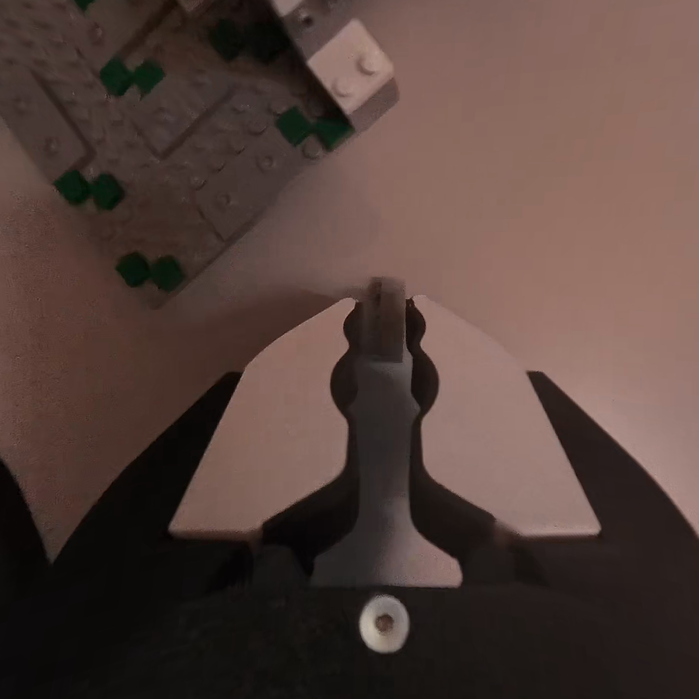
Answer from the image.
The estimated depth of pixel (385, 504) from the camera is 16.1 centimeters.
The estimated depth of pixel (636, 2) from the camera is 16.9 centimeters.
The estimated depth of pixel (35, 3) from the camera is 12.6 centimeters.
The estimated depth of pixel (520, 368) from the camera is 9.4 centimeters.
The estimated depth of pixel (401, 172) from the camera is 16.6 centimeters.
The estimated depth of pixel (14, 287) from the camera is 16.4 centimeters.
